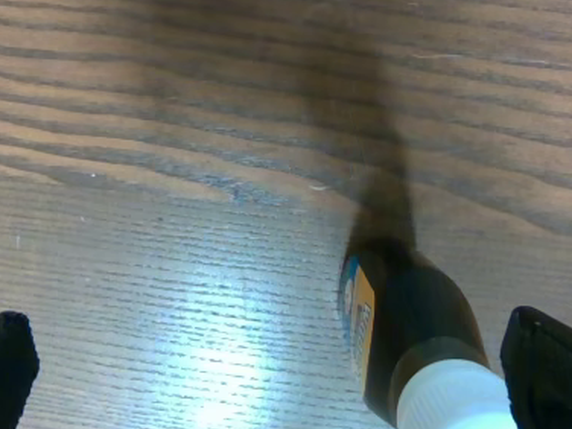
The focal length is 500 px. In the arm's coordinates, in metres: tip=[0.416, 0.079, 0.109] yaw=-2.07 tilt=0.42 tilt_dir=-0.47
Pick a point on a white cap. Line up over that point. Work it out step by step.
White cap: at (454, 402)
Going straight down, the gripper lands at: (258, 227)
Offset right in the picture ≈ 0.045 m
Offset up in the picture ≈ -0.019 m
Picture right, in the arm's axes = (cos(yaw), sin(yaw)) = (cos(-2.07), sin(-2.07)) = (-0.479, -0.878)
Picture up, in the arm's axes = (-sin(yaw), cos(yaw)) = (0.878, -0.479)
Move = offset right * picture right + offset up * picture up = 0.045 * (-0.479, -0.878) + (-0.019) * (0.878, -0.479) = (-0.038, -0.030) m
Target = tip + move = (0.416, 0.079) + (-0.038, -0.030) = (0.378, 0.049) m
Length of the move = sqrt((-0.038)^2 + (-0.030)^2) = 0.048 m
Lined up before the move (within 0.02 m)? 0.048 >= 0.02, so no
